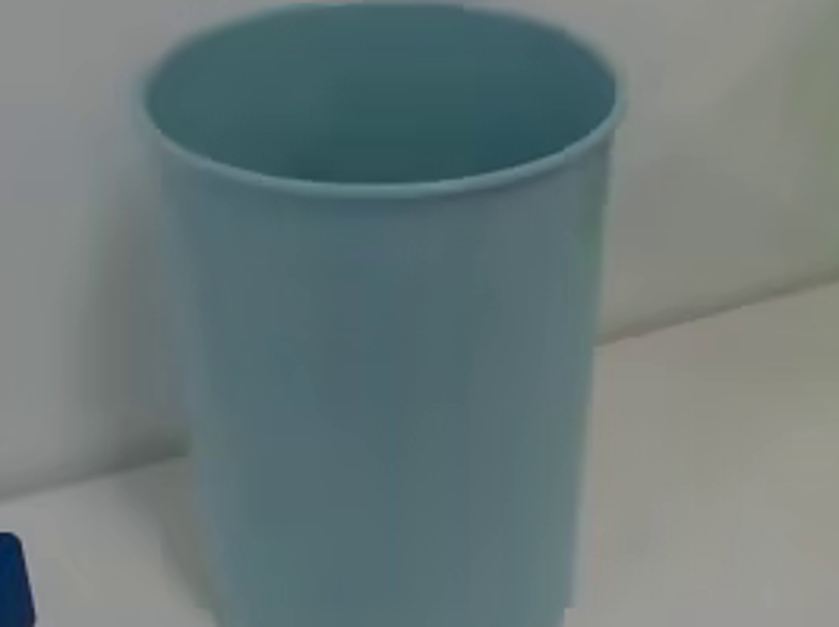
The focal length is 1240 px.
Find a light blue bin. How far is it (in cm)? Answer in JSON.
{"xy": [386, 285], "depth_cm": 36.2}
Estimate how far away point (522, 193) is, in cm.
36.1
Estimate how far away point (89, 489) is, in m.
0.56
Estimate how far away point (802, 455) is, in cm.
58.8
